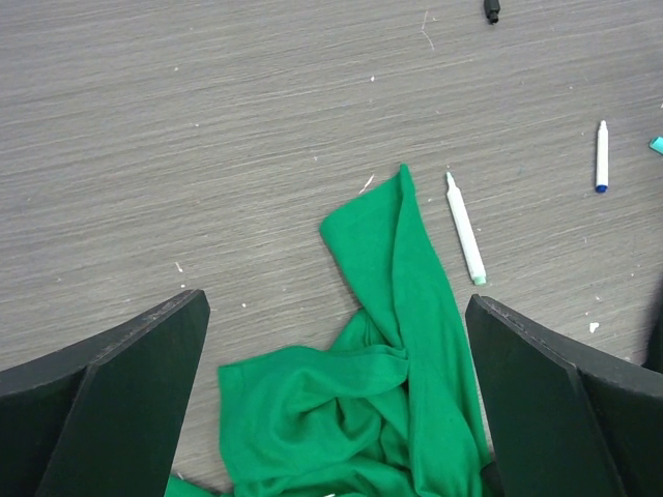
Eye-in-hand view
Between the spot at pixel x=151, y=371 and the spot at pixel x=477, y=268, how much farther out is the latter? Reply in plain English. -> With the spot at pixel x=151, y=371 set to zero depth, the spot at pixel x=477, y=268 sits at 0.287 m.
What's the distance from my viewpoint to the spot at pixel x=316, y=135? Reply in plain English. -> The z-distance from the camera to the spot at pixel x=316, y=135 is 0.440 m.
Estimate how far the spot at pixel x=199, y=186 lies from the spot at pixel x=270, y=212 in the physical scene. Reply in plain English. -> Straight-line distance, the spot at pixel x=270, y=212 to the spot at pixel x=199, y=186: 0.071 m.
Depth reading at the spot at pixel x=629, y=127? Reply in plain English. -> The distance between the lens and the spot at pixel x=629, y=127 is 0.458 m.
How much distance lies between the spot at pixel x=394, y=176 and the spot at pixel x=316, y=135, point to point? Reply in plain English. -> The direct distance between the spot at pixel x=394, y=176 and the spot at pixel x=316, y=135 works out to 0.087 m.
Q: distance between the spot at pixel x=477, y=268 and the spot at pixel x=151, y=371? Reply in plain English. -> The direct distance between the spot at pixel x=477, y=268 and the spot at pixel x=151, y=371 works out to 0.335 m.
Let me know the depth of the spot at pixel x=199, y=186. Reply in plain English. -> Along the camera's viewing axis, the spot at pixel x=199, y=186 is 0.417 m out.
